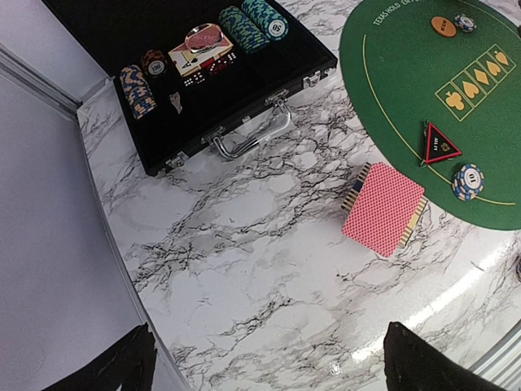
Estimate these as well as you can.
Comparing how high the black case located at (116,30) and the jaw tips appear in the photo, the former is higher.
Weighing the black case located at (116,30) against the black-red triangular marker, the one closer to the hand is the black-red triangular marker.
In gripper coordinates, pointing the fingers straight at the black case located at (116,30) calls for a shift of 22.1 cm left and 18.6 cm up.
